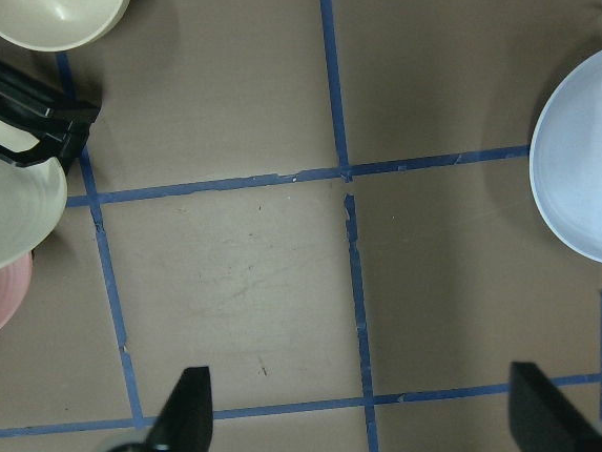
**How far should I advance the hand so its fingertips are level with the bowl at pixel [580, 178], in centimetres?**
roughly 29.8 centimetres

**So is the bowl at pixel [580, 178] left of the fingers, or right of them?**
right

